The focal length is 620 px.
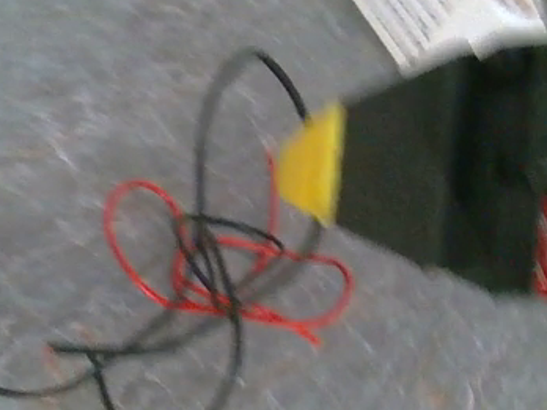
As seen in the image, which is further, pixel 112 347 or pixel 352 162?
pixel 112 347

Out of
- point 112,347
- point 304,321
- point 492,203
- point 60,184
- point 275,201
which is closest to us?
point 492,203

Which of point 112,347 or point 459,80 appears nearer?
point 459,80

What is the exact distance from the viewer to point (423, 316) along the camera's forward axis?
0.40 metres

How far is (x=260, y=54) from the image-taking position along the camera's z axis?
46.5 cm

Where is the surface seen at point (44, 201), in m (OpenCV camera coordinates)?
(-0.117, -0.002, 0.310)

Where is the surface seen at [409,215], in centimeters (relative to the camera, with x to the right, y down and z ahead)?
(3.6, 0.3, 16.8)

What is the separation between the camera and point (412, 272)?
415mm

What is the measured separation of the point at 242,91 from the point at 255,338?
7.22 inches

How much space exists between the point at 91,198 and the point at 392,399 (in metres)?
0.20

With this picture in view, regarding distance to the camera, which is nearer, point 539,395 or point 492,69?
point 492,69

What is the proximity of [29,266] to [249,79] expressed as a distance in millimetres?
220

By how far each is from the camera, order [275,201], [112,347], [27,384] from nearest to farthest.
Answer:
1. [27,384]
2. [112,347]
3. [275,201]

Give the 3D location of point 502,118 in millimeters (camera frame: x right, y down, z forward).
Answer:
(59, -22, 168)

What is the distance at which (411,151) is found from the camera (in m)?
0.17

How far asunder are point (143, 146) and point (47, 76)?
0.225 ft

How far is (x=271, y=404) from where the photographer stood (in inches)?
12.12

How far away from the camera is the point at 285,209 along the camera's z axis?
390 millimetres

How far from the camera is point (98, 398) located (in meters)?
0.27

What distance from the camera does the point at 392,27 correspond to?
52.8 cm

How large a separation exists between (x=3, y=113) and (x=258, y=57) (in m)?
0.20

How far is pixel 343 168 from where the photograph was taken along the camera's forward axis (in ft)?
0.59

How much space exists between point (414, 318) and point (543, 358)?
0.360 ft
